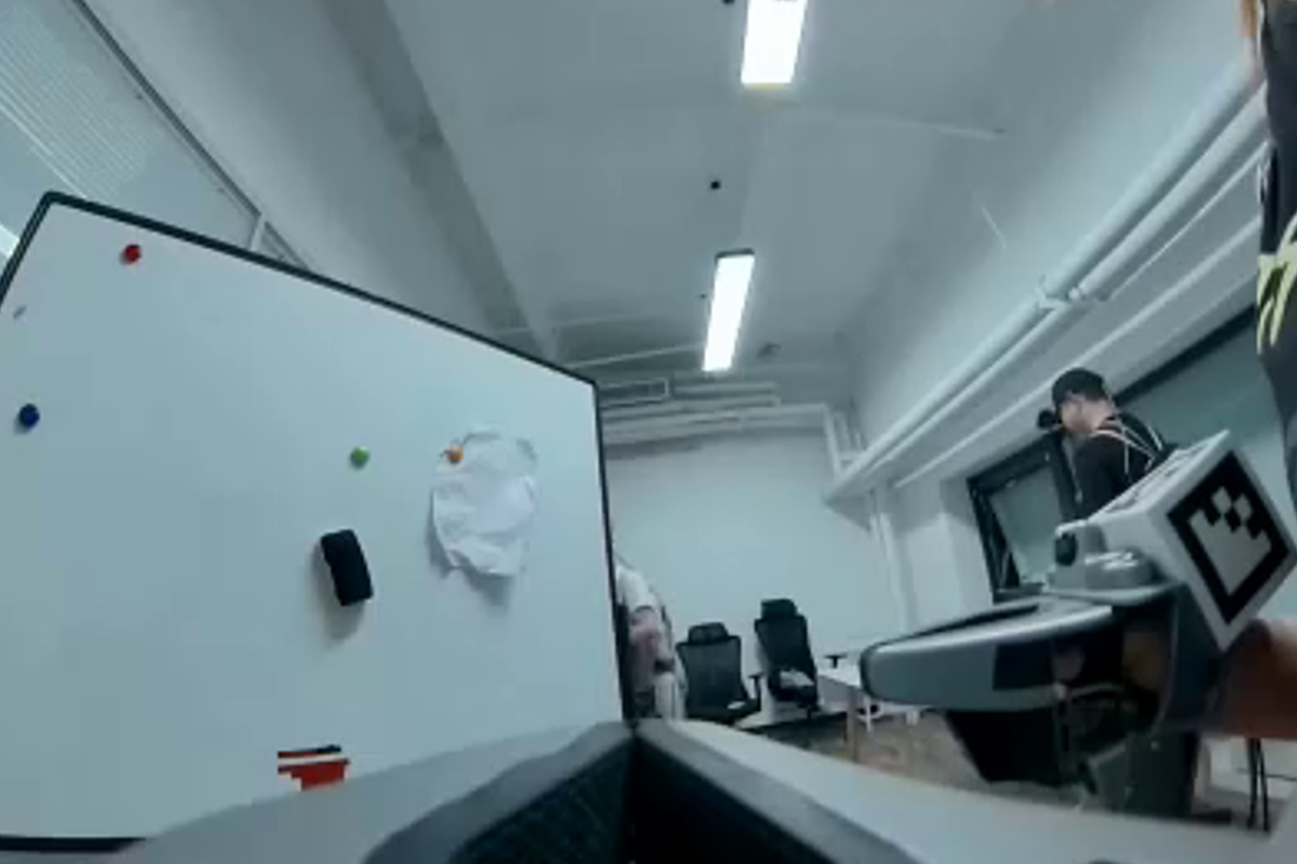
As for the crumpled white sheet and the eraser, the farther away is the crumpled white sheet.
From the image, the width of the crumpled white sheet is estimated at 18 centimeters.
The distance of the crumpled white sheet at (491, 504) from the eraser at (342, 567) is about 30 centimeters.
